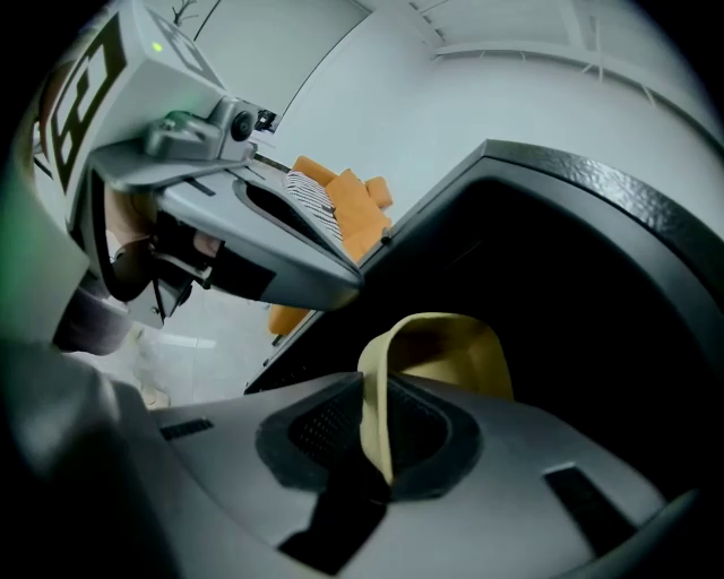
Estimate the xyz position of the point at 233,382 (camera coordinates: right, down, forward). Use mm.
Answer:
(-642, 460, 629)

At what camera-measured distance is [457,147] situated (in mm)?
868

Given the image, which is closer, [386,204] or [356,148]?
[386,204]

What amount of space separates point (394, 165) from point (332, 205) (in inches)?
26.07

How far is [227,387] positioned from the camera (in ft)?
1.963

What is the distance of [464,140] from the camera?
82.8 centimetres

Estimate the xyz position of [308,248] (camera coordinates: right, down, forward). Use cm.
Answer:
(-2.8, -1.9, 7.8)

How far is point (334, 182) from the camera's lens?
155.9 cm

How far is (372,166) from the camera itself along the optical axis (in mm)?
1457

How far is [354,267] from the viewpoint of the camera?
10.1cm

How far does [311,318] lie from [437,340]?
0.146 meters

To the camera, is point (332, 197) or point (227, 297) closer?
point (227, 297)

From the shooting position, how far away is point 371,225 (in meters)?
1.075

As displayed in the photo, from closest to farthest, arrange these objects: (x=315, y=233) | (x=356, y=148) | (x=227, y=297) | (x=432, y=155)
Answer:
1. (x=315, y=233)
2. (x=227, y=297)
3. (x=432, y=155)
4. (x=356, y=148)

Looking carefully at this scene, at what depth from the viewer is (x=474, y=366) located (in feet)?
0.449

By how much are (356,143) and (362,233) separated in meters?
1.354

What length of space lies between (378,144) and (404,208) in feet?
3.116
